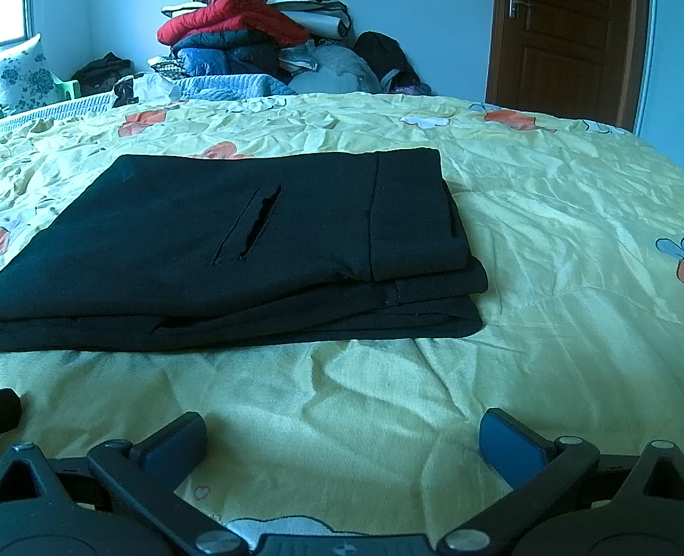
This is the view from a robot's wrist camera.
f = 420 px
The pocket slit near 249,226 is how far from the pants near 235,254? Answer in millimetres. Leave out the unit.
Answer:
29
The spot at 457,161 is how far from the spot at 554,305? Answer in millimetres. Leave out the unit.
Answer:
222
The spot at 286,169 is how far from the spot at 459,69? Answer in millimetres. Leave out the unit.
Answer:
2289
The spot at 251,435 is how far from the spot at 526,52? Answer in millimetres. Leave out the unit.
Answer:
2496
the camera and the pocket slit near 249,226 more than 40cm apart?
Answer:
no
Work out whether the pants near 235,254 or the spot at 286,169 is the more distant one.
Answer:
spot at 286,169
